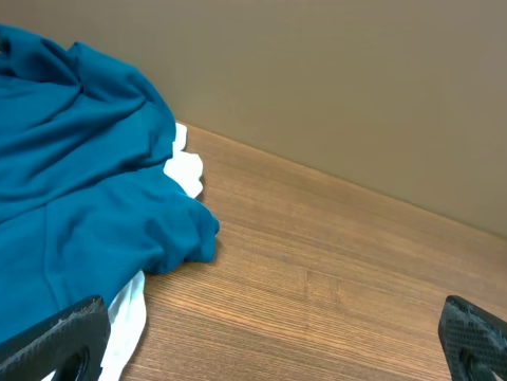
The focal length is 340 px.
TCP to the white shirt at (x=128, y=316), side/vertical/depth components? (Unit: millimeters) A rough figure will do.

left: 110 / down: 123 / forward: 115

hmm, the blue T-shirt at (x=44, y=201)... left of my hand or right?

left

